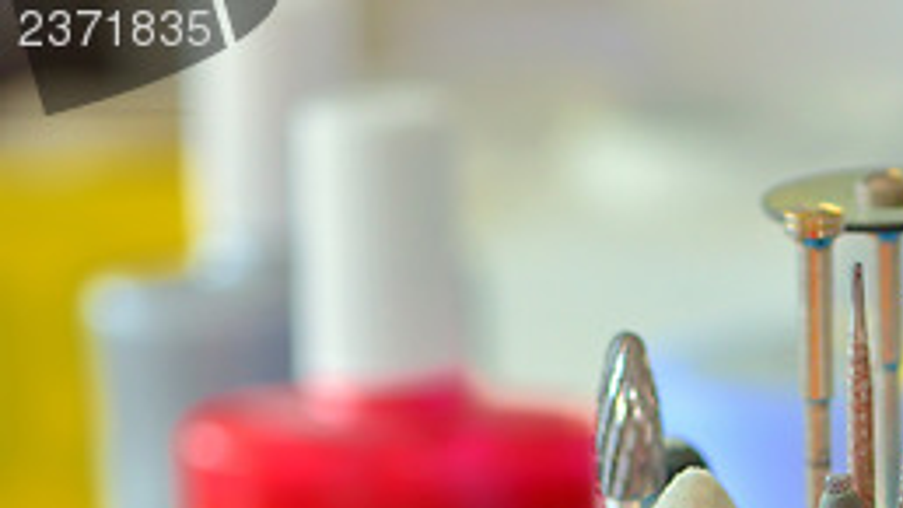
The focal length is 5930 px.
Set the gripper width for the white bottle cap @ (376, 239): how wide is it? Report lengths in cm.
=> 1.6
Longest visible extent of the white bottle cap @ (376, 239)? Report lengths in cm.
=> 2.8
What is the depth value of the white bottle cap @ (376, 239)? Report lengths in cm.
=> 55.8
